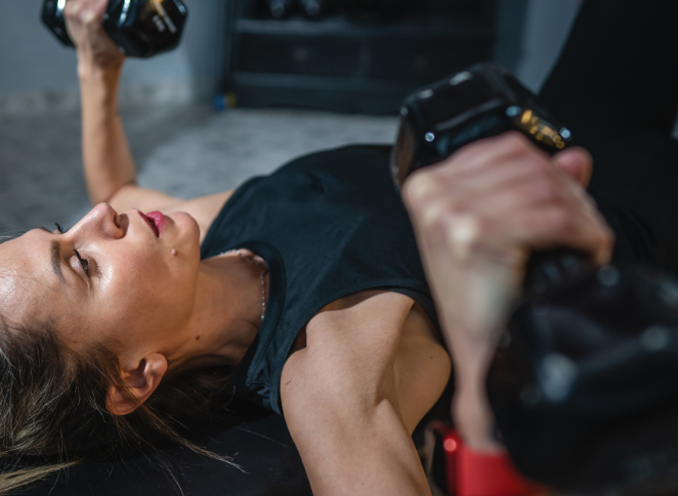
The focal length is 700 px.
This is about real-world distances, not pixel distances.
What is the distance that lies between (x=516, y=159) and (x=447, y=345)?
2.07 feet

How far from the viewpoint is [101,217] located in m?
1.07

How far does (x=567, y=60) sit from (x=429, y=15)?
2.57m

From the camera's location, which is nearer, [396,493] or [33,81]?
[396,493]

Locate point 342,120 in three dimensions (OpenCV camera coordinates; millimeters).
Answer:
(16, -709, 3910)

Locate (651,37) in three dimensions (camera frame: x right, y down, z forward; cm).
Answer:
(68, -46, 159)

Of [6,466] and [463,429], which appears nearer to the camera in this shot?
[463,429]

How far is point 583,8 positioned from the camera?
1.69 meters

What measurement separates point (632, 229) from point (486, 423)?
35.3 inches

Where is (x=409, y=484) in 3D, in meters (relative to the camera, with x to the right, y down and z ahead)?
(0.08, 0.27, 0.83)

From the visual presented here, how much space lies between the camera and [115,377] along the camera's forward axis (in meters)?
1.06

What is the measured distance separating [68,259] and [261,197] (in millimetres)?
423

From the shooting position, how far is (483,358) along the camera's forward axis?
20.7 inches

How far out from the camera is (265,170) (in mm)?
3213

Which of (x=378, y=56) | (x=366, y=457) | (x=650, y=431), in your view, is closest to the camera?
(x=650, y=431)

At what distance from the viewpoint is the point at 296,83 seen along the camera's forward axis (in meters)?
3.93

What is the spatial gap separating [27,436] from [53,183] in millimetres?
2176

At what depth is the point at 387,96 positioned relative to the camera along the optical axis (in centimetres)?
388

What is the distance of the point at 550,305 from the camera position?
491mm

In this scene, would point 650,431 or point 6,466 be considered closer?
point 650,431

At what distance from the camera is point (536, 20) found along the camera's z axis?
13.2 feet

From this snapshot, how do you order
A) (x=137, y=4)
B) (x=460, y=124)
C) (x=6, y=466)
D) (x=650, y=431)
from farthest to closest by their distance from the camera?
(x=137, y=4), (x=6, y=466), (x=460, y=124), (x=650, y=431)

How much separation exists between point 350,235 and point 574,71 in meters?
0.84
